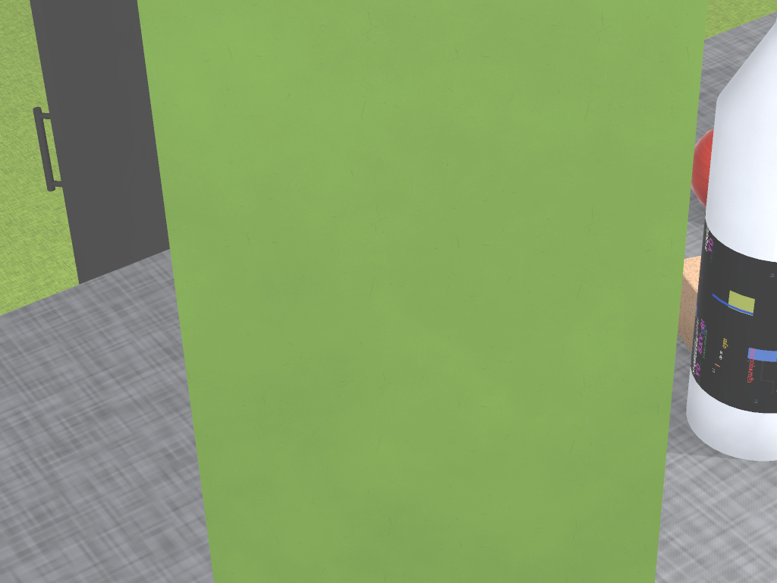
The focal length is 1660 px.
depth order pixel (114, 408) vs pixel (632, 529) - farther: pixel (114, 408)
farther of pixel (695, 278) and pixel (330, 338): pixel (695, 278)
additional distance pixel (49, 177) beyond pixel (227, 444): 59.1 inches
